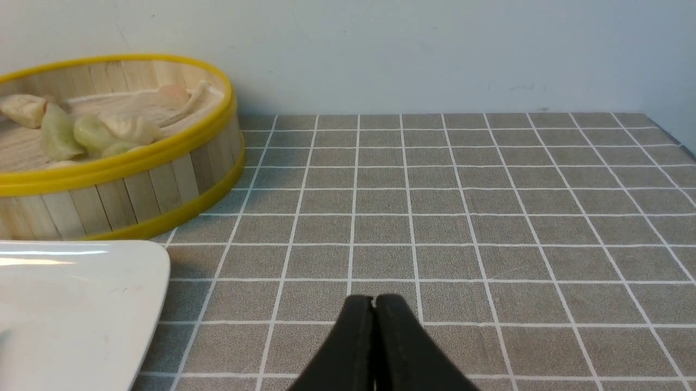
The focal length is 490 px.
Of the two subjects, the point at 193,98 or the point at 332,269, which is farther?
the point at 193,98

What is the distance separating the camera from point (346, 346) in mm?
89

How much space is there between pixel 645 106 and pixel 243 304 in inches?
19.75

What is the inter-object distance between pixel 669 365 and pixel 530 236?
128mm

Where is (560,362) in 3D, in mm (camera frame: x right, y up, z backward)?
(116, -91, -286)

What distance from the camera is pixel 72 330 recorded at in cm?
31.5

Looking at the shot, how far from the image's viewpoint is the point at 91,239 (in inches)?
14.55

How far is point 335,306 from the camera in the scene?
328 mm

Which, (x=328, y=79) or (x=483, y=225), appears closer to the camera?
(x=483, y=225)

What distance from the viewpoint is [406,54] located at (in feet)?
1.768

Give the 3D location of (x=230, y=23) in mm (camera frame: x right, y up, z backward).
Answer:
(-136, 192, -525)

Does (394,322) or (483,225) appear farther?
(483,225)

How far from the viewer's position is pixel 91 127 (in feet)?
1.371

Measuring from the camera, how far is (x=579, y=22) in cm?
51.3

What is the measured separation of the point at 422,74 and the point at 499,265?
275mm

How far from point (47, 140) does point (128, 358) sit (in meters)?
0.227

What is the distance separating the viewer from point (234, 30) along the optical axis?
529mm

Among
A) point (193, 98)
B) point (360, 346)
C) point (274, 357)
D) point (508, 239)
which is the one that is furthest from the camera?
point (193, 98)

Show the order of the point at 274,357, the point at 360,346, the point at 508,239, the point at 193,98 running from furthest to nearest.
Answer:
1. the point at 193,98
2. the point at 508,239
3. the point at 274,357
4. the point at 360,346

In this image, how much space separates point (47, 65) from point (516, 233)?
0.459 meters

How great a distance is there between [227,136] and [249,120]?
164 millimetres

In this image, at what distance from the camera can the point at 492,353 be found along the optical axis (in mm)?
293

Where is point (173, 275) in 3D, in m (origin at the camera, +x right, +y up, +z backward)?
(-0.136, -0.052, -0.363)
